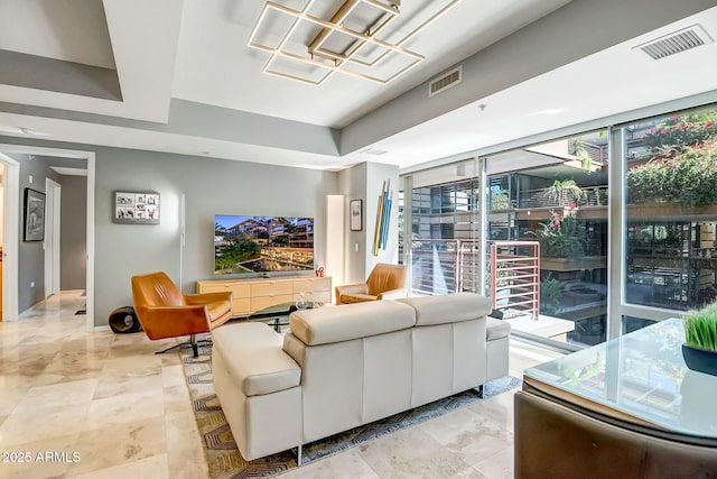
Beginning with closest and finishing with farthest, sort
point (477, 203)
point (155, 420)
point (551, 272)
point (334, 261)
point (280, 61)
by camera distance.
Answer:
1. point (155, 420)
2. point (280, 61)
3. point (551, 272)
4. point (477, 203)
5. point (334, 261)

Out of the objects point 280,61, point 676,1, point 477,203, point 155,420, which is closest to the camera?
point 676,1

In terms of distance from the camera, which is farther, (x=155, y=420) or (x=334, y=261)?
(x=334, y=261)

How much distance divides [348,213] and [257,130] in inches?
82.4

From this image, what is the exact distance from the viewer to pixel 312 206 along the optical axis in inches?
231

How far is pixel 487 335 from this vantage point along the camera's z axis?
267 centimetres

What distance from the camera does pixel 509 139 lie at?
405cm

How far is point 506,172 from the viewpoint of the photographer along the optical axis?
175 inches

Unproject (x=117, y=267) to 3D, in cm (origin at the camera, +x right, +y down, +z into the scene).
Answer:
(-318, 37, 455)

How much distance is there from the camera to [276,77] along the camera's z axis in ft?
10.9

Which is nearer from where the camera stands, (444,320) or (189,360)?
(444,320)

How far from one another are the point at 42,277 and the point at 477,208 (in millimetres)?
7330

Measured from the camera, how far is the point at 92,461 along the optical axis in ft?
6.22

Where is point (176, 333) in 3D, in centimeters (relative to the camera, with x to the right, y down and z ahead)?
(-181, 94, 344)

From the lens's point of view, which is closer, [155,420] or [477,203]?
[155,420]

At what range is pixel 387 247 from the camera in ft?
18.0

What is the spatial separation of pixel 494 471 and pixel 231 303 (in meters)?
3.18

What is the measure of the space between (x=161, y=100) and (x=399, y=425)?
3406 millimetres

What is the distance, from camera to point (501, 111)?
3.11 meters

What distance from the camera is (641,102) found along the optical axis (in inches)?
114

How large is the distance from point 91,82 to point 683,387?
444cm

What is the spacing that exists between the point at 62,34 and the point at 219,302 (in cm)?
272

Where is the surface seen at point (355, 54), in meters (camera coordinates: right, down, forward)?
(-0.02, -1.54, 2.89)
